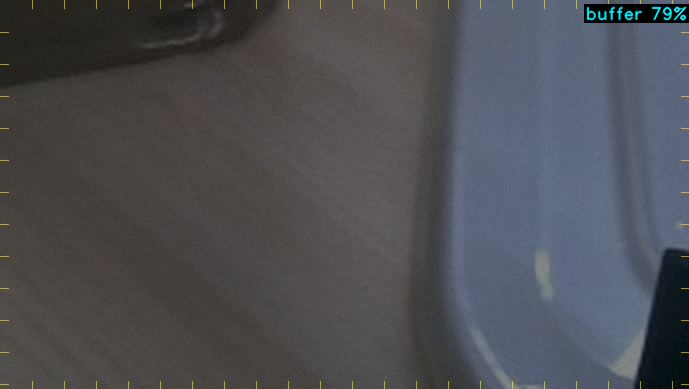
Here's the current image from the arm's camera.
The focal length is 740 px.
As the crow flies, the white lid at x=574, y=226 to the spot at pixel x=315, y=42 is 2.7 inches.
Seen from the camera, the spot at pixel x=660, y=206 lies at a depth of 6.2 inches.
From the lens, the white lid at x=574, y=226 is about 6.1 inches away.
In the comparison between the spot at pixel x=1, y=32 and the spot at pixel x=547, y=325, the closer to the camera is the spot at pixel x=547, y=325.
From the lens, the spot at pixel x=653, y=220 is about 6.2 inches away.
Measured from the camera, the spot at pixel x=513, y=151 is 6.1 inches away.
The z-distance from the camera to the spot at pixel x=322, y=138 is 6.4 inches.
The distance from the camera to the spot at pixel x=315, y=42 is 6.9 inches.
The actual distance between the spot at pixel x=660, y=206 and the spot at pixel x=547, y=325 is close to 1.5 inches.
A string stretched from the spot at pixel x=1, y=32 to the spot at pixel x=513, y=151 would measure 4.5 inches.
